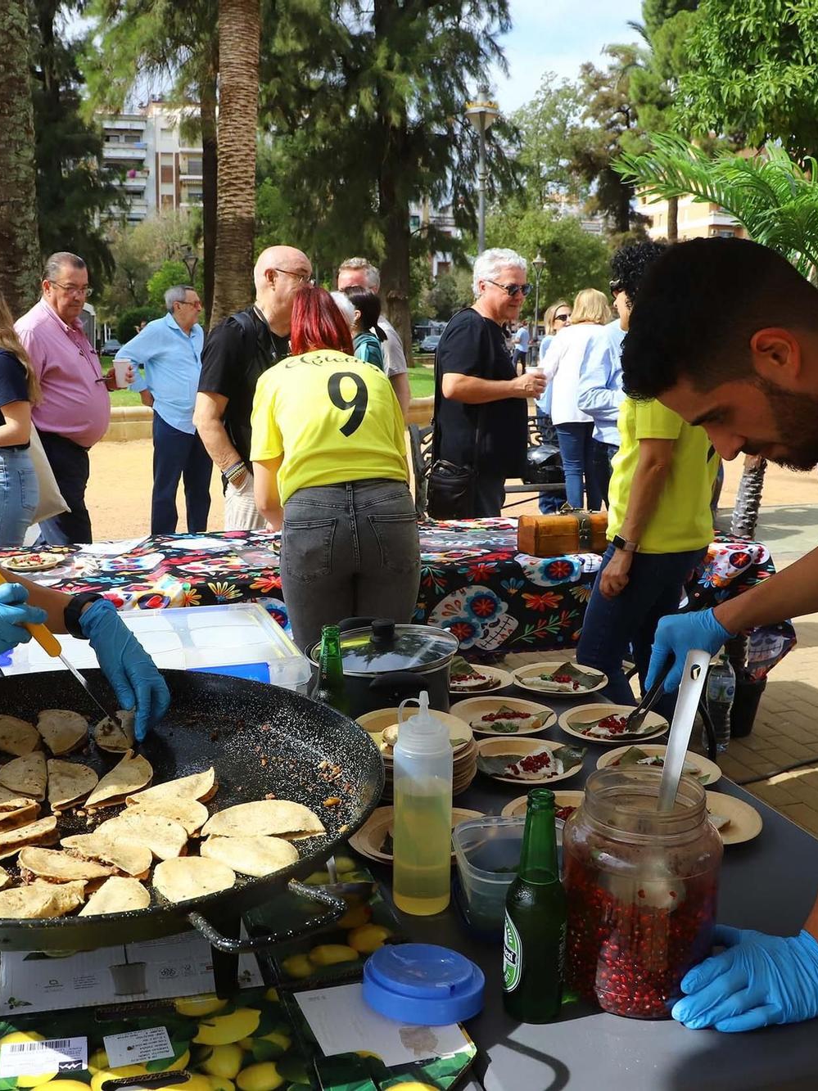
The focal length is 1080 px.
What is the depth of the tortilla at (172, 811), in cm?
147.6
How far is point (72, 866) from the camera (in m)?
1.32
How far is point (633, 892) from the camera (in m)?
1.22
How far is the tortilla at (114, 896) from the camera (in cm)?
122.2
